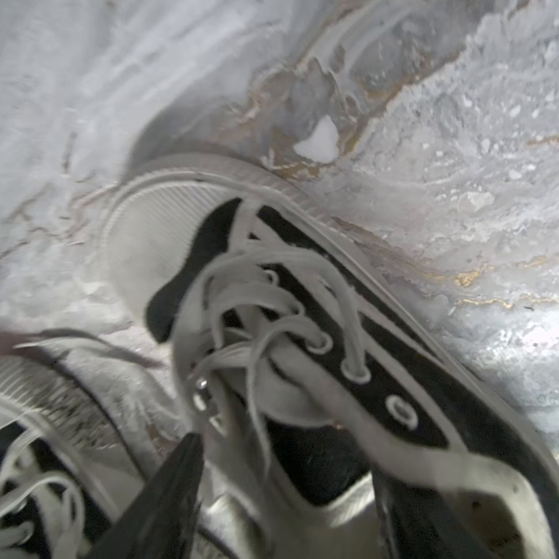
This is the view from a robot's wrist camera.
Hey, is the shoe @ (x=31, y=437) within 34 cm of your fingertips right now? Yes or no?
Yes
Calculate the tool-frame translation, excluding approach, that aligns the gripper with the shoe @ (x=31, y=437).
Left 14.9 cm, then down 7.1 cm
